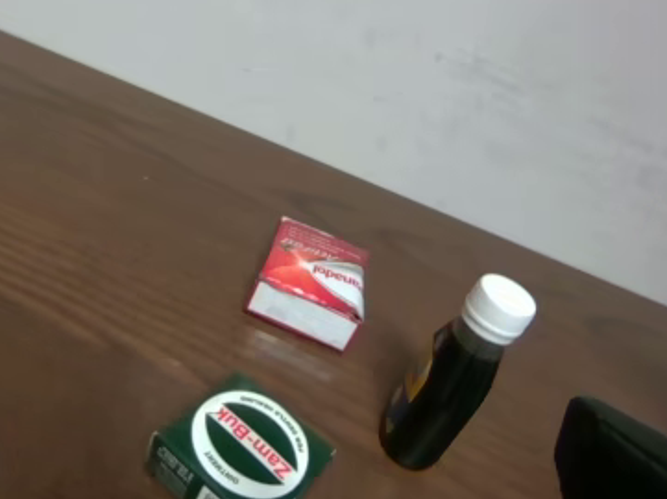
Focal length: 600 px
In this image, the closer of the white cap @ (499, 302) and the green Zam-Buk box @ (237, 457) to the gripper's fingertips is the green Zam-Buk box.
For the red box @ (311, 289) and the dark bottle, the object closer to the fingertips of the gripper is the dark bottle.
